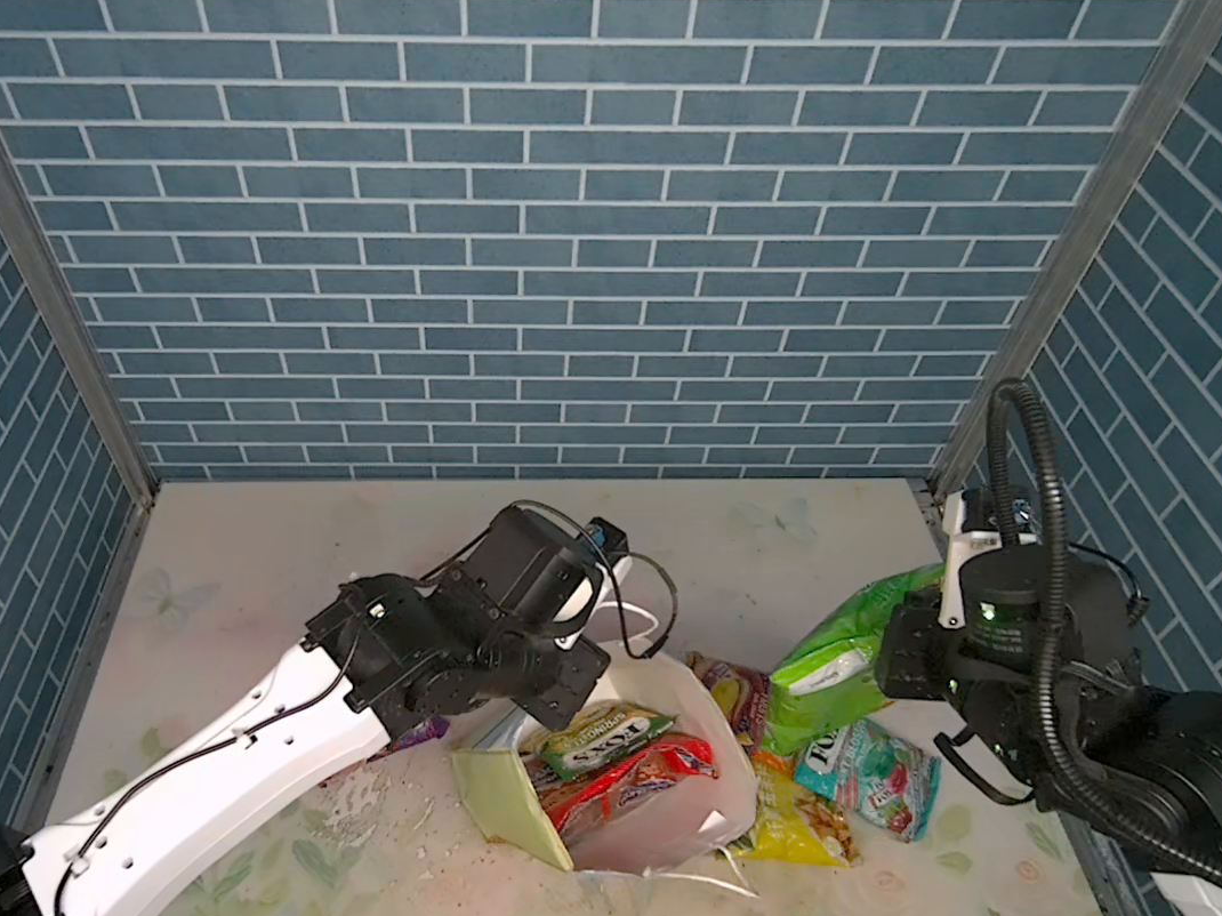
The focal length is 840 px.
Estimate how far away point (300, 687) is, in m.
0.45
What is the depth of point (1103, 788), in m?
0.40
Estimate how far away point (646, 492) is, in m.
1.25
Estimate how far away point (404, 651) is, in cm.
45.2
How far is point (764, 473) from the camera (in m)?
1.27
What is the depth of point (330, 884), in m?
0.87
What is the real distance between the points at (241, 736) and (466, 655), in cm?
12.6
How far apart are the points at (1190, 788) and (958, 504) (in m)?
0.22
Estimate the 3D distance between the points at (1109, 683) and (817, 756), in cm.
52.9
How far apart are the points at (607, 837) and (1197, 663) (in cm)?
59.6
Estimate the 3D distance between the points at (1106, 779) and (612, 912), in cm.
55.0
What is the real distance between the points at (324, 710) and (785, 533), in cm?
90.3
